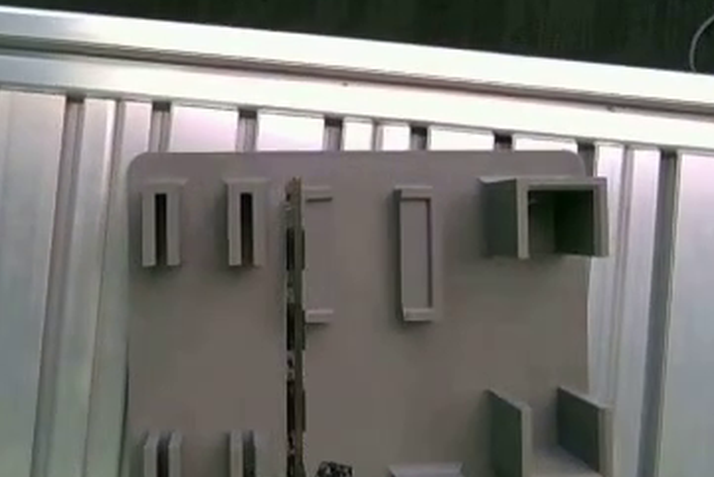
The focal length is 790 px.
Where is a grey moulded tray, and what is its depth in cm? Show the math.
Pixel: (446, 345)
Edges: (129, 369), (586, 366)
Size in pixels = √((586 − 129)² + (369 − 366)²) = 457 px
Actual size ≈ 20.6 cm
Distance = focal length × actual size ÷ size in pixels = 790 × 20.6 ÷ 457 = 35.6 cm
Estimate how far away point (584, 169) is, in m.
0.36
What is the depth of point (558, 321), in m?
0.35
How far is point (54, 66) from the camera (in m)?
0.36
